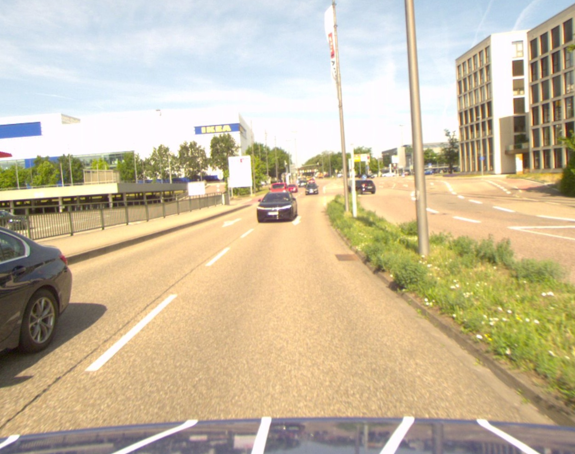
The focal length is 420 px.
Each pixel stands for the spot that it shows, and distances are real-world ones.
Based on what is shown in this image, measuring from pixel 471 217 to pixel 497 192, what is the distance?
18.9m

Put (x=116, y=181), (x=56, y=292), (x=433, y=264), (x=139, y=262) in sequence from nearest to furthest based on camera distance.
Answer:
(x=56, y=292) < (x=433, y=264) < (x=139, y=262) < (x=116, y=181)

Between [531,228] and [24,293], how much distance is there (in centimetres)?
1517

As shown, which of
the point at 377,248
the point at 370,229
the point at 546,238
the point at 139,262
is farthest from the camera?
the point at 370,229

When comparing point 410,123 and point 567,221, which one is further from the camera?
point 567,221

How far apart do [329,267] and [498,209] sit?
694 inches

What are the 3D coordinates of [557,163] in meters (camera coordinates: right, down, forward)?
(40.43, -9.71, 65.24)

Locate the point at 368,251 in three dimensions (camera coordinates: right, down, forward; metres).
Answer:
(1.67, 0.52, 9.04)

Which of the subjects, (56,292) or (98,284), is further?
(98,284)

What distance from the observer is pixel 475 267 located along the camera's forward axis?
292 inches

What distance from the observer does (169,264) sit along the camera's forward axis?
1067 cm

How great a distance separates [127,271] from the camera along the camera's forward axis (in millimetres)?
9835

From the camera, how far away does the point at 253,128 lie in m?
60.5

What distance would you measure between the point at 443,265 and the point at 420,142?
2316mm

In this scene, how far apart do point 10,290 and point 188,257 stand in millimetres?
8032

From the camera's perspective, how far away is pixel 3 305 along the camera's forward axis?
3.75 metres

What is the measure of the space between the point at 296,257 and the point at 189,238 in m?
7.20

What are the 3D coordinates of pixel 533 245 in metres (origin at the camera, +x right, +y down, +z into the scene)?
(6.05, 0.43, 10.78)

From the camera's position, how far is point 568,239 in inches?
462

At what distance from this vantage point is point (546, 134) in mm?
67341

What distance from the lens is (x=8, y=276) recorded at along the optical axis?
3.99 m

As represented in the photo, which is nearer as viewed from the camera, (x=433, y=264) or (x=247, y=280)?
(x=433, y=264)

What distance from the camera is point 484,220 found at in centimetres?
1797
